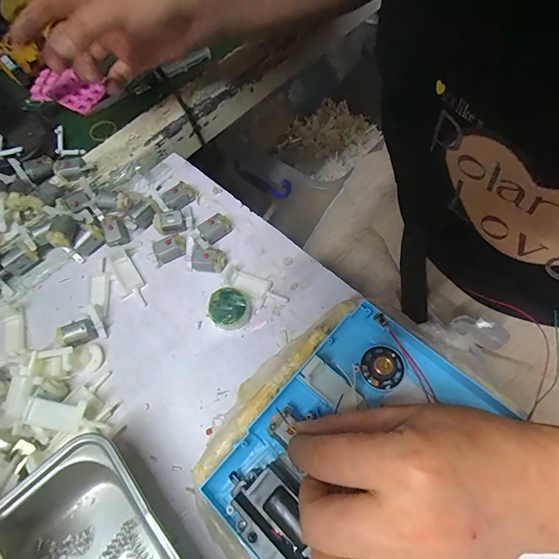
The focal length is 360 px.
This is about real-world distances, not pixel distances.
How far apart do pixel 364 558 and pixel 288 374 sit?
11.2 cm

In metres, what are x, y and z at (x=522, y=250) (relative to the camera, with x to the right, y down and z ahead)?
(0.152, -0.018, 0.228)

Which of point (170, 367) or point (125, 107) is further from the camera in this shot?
point (125, 107)

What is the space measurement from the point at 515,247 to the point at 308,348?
148mm

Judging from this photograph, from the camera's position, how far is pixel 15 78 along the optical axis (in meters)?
0.448

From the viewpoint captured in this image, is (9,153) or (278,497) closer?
(278,497)

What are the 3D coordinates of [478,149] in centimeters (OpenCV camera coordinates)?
(10.6, -6.9, 19.5)

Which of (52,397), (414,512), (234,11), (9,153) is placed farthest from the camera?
(9,153)

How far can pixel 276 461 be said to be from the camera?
23.2 cm

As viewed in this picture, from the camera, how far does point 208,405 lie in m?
0.279

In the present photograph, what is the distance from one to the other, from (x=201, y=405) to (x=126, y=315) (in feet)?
0.346

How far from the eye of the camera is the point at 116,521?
24.1 cm

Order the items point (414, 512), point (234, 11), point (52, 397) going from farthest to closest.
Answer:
point (234, 11)
point (52, 397)
point (414, 512)

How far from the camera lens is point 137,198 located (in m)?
0.357

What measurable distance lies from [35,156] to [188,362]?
0.923ft

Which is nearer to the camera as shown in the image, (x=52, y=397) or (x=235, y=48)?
(x=52, y=397)

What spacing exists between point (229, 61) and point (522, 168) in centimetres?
37.8

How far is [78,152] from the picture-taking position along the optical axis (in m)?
0.394

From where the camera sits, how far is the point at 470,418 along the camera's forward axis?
0.574ft

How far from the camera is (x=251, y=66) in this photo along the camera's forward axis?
437 millimetres

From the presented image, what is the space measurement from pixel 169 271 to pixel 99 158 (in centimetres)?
14.8

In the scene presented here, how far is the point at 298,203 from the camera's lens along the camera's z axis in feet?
2.807

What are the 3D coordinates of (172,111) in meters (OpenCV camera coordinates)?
(-0.117, -0.184, 0.400)
